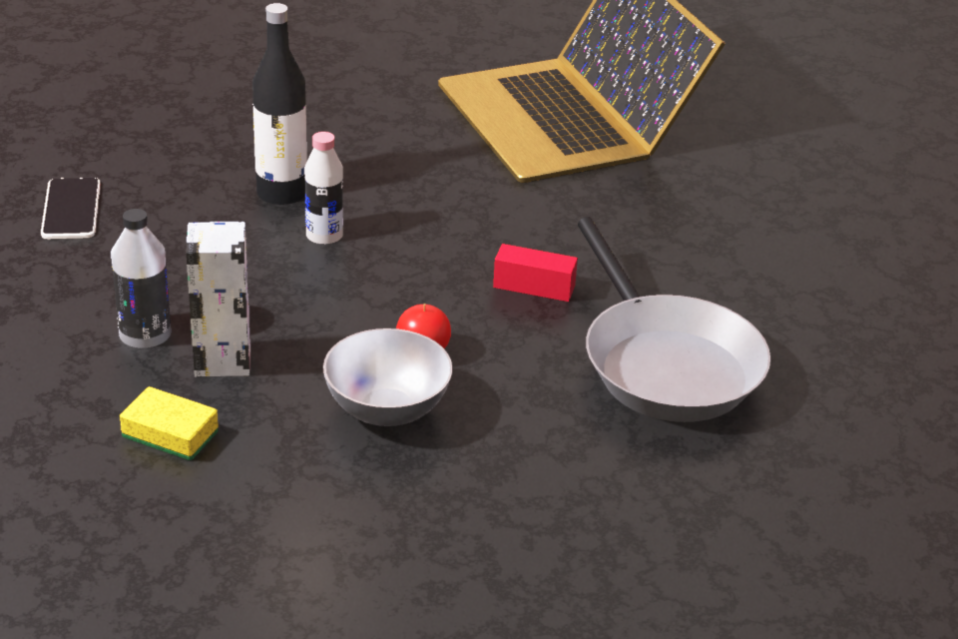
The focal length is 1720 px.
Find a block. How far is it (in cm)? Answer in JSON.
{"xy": [535, 273], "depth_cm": 237.4}
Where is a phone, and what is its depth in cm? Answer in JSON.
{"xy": [71, 208], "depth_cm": 251.0}
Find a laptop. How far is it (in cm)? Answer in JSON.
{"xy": [592, 91], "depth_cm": 285.3}
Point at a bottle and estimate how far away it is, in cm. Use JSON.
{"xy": [141, 284], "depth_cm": 220.2}
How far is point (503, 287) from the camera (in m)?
2.402
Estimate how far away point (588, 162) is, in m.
2.672
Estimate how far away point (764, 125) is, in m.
2.815
